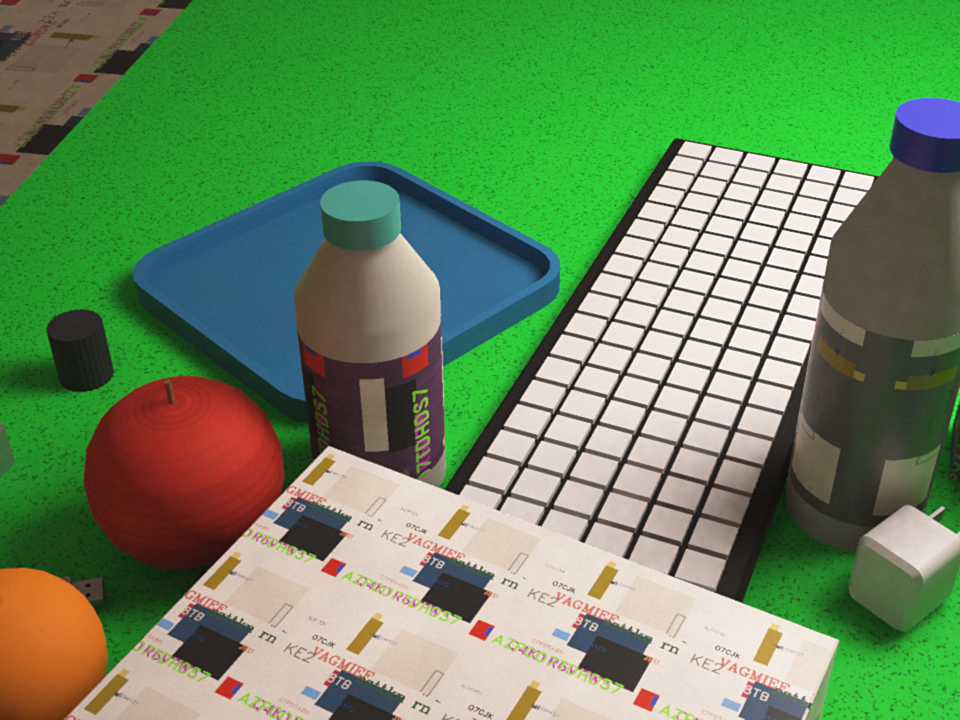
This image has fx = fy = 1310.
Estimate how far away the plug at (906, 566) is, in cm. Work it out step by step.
Real span ≈ 4.4 cm
Opposite edges: (861, 603), (950, 530)
Span in the image = √((950 − 861)² + (603 − 530)²) = 115 px
Depth = focal length × real span ÷ span in the image = 1310 × 4.4 ÷ 115 = 50.1 cm
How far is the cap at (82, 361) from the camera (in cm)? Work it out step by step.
Real span ≈ 3.9 cm
Opposite edges: (70, 310), (89, 390)
Span in the image = √((89 − 70)² + (390 − 310)²) = 82 px
Depth = focal length × real span ÷ span in the image = 1310 × 3.9 ÷ 82 = 62.3 cm
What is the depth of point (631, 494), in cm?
54.1
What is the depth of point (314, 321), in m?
0.503
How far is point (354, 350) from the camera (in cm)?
50.2
